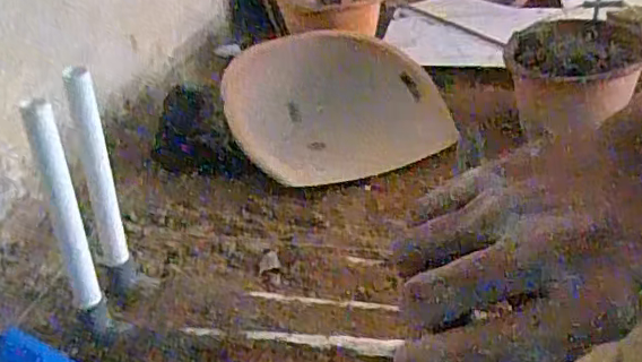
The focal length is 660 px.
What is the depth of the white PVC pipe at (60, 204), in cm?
79.3
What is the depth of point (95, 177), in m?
0.832
